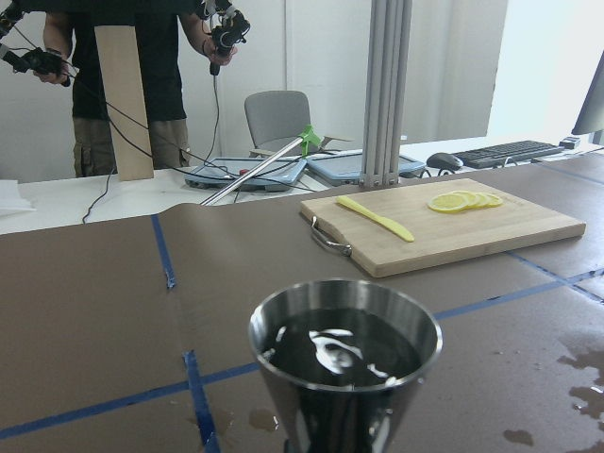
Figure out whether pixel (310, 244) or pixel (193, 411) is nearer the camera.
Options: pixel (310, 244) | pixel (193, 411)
pixel (193, 411)

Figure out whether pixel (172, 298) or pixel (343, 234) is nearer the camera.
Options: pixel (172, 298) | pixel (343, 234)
pixel (172, 298)

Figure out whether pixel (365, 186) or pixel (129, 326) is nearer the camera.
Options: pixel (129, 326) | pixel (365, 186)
pixel (129, 326)

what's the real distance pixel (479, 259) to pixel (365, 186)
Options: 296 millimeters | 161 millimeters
296 millimeters

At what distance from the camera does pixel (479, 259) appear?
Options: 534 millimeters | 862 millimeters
534 millimeters

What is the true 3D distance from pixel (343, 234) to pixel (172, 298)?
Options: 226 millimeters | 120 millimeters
226 millimeters

